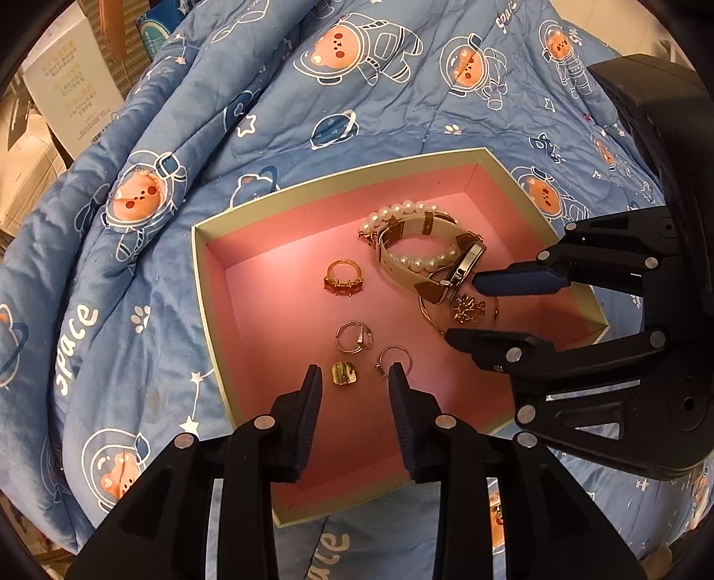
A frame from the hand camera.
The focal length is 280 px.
[request] The point at [222, 325] — depth?
1) 48 cm 2) 12 cm 3) 24 cm
[reply] 2
[request] Please report the distance between the lens and the point at [414, 100].
1) 47 cm 2) 21 cm 3) 32 cm
[reply] 2
[request] What's the depth of the point at [158, 127] in this frame?
1) 19 cm 2) 9 cm 3) 13 cm 4) 28 cm
[reply] 3
[request] Can you tell how far the point at [205, 350] is from the camera?
1) 14 cm 2) 30 cm
[reply] 1
[request] Along the viewing direction, how far away is the point at [453, 366]?
1) 26 cm 2) 46 cm 3) 15 cm 4) 79 cm
[reply] 3
